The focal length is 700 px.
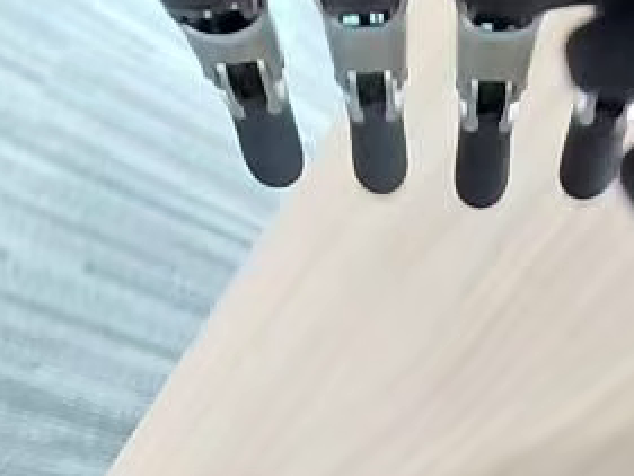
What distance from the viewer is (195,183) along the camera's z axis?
110.2 cm

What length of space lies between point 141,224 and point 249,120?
825mm

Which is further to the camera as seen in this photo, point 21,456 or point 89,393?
point 89,393

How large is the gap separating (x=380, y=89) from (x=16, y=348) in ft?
2.11

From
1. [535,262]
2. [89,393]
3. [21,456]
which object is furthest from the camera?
[89,393]

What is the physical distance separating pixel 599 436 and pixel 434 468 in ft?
0.27

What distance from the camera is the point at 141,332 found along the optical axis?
0.81 m

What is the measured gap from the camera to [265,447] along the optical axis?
340mm

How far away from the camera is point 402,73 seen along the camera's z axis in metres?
0.17

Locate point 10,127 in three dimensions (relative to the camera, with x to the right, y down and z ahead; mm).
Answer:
(-383, -132, 992)

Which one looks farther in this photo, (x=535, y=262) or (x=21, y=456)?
(x=21, y=456)

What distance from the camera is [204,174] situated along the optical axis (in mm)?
1136

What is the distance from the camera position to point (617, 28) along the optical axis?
0.198 feet

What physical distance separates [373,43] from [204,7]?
51mm

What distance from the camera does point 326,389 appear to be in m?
0.32

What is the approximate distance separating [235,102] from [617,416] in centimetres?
24.1

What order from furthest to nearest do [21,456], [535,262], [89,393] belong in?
[89,393], [21,456], [535,262]

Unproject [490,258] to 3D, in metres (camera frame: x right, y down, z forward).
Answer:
(0.068, 0.008, 0.273)

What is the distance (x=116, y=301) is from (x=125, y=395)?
13.5 centimetres

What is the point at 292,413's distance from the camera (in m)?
0.33

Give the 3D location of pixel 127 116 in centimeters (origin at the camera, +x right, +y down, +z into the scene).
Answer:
(-28.0, -17.7, 116.0)

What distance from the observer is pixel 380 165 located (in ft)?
0.63
